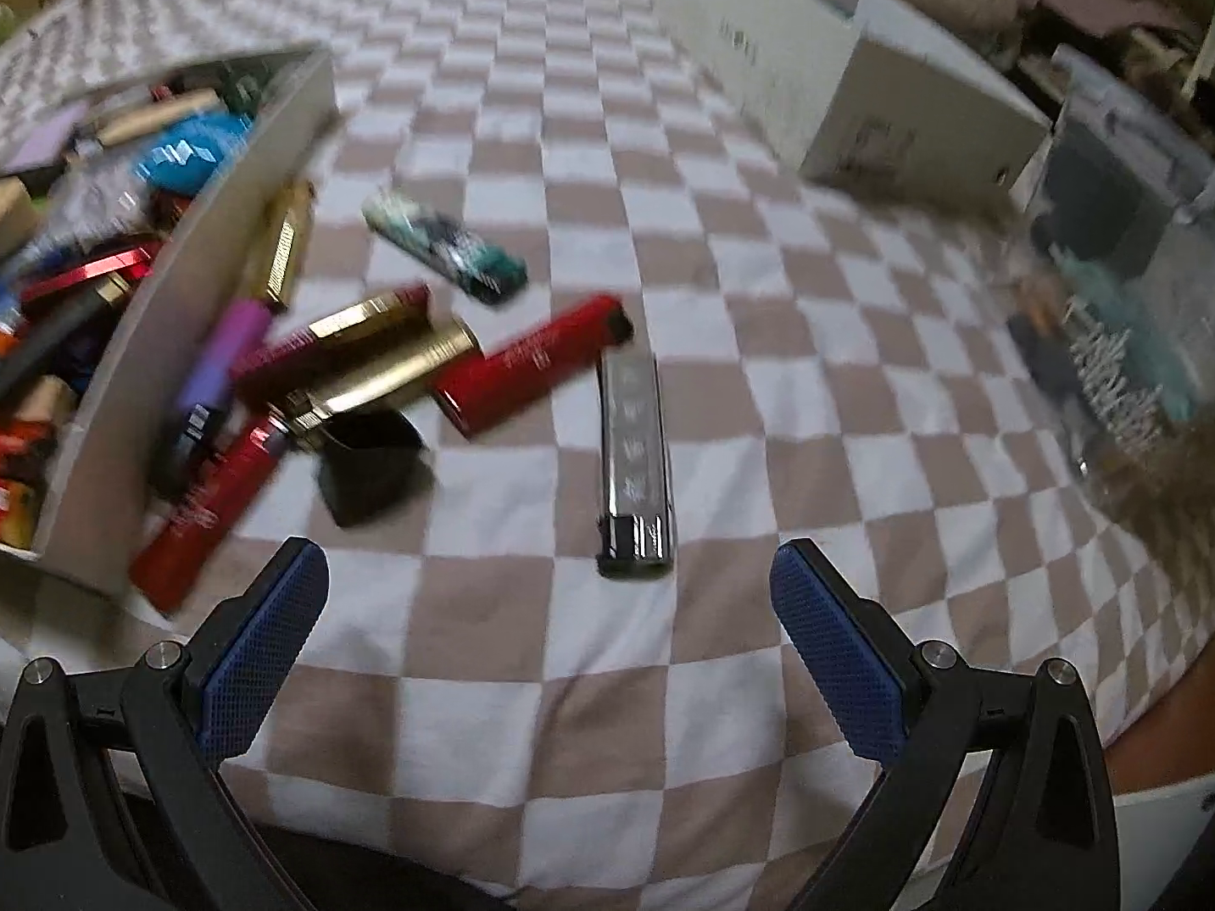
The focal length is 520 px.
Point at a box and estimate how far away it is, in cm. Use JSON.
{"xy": [855, 86], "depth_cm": 22.9}
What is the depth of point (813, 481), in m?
0.174
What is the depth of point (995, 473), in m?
0.182
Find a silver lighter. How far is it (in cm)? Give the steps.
Position in the image: (638, 507)
Edges: (602, 462), (667, 462)
Apparent span = 667 - 602 = 65 px
Physical span ≈ 2.1 cm
Depth = focal length * physical span / apparent span = 520 * 2.1 / 65 = 16.8 cm
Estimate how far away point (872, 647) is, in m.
0.065
